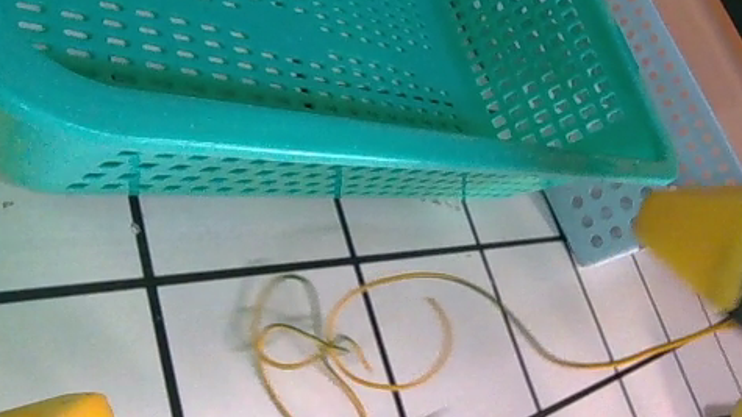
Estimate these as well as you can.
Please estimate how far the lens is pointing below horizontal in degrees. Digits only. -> 42
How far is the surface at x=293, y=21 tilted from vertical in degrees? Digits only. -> 89
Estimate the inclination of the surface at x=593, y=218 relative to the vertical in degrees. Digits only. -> 3
